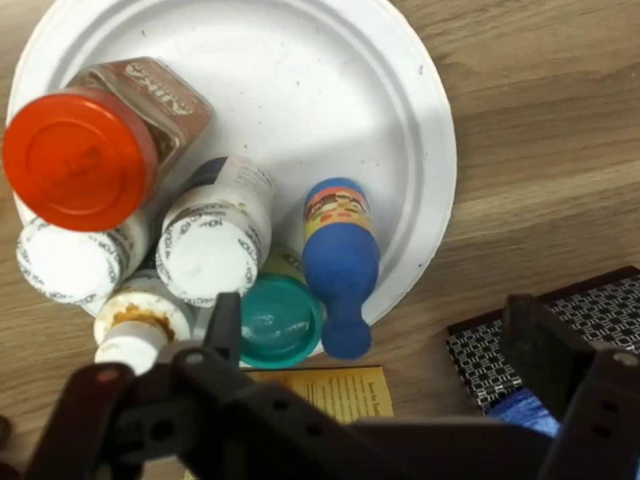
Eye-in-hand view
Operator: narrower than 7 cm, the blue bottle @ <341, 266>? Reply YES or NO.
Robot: YES
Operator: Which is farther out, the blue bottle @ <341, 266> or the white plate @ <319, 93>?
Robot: white plate
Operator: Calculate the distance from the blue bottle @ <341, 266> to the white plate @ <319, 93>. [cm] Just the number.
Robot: 9.7
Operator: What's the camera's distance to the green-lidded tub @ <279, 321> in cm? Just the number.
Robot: 23.0
